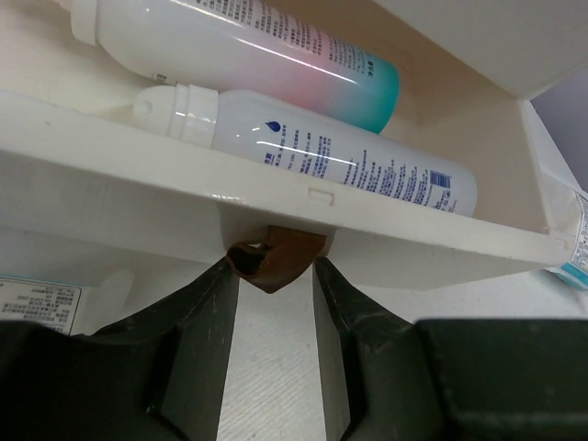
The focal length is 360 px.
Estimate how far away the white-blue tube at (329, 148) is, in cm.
15.3
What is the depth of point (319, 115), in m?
0.151
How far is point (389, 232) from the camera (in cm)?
11.9
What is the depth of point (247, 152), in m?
0.129
